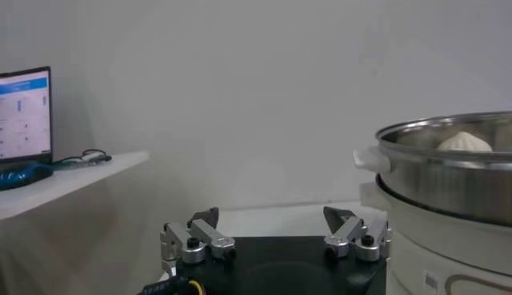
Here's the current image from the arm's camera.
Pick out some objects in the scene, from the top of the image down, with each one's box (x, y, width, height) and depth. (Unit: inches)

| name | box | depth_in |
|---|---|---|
| stainless steel steamer basket | [354, 111, 158, 115] | 12.6 |
| white electric steamer pot | [354, 112, 158, 183] | 11.1 |
| white steamed bun | [437, 131, 55, 21] | 16.4 |

